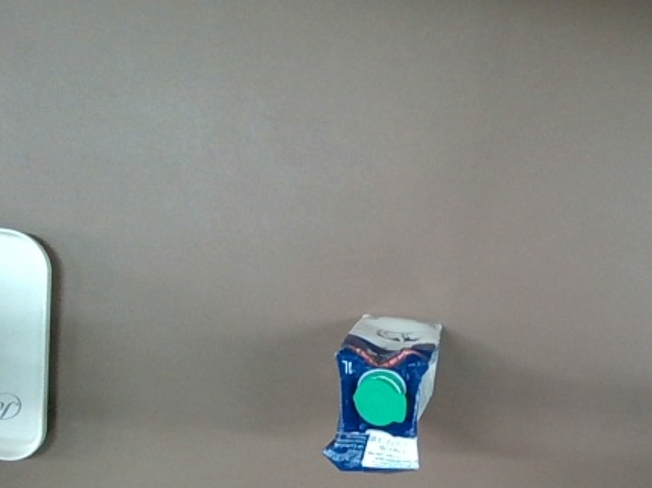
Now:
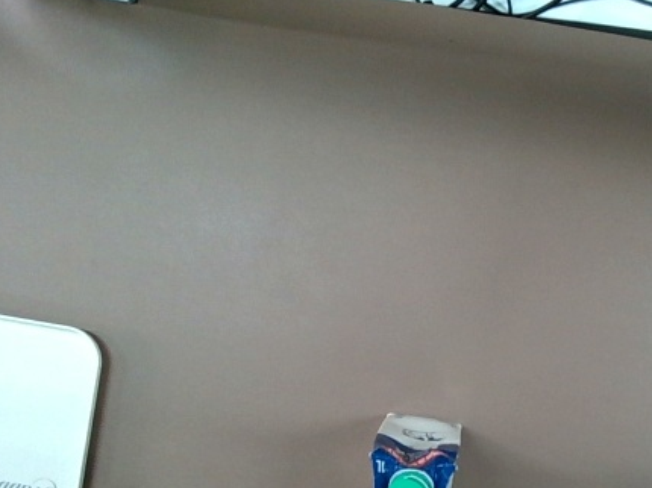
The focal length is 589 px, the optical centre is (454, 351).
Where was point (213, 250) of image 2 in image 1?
[160, 139]
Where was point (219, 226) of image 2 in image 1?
[164, 111]
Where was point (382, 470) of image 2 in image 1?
[349, 371]
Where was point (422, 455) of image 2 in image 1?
[394, 355]
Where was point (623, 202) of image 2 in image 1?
[616, 72]
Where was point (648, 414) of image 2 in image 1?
[639, 309]
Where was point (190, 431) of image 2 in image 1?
[154, 339]
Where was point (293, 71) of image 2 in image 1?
out of view
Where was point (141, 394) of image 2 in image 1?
[98, 301]
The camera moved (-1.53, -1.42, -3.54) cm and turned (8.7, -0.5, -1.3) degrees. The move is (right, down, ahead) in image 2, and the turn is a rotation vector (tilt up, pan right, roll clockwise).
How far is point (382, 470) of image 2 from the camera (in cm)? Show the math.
In image 1: (349, 371)
Lens distortion: small
Without the rotation = (349, 371) rotated by (-8.7, 0.5, 1.3) degrees = (351, 459)
Shift in x = 351 - 382 = -31 px
Pixels from centre = 351 - 454 = -103 px
Depth = (focal length * move right - pixels from centre * move ahead) / shift = (589 * (-1.53) - (-103) * (-3.54)) / (-31) = (-901.17 - 364.62) / (-31) = -1265.79 / (-31) = 40.8 cm
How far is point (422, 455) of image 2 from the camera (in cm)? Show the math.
In image 1: (394, 355)
Lens distortion: small
Without the rotation = (394, 355) rotated by (-8.7, 0.5, 1.3) degrees = (397, 444)
Shift in x = 397 - 422 = -25 px
Pixels from centre = 397 - 454 = -57 px
Depth = (focal length * move right - pixels from centre * move ahead) / shift = (589 * (-1.53) - (-57) * (-3.54)) / (-25) = (-901.17 - 201.78) / (-25) = -1102.95 / (-25) = 44.1 cm
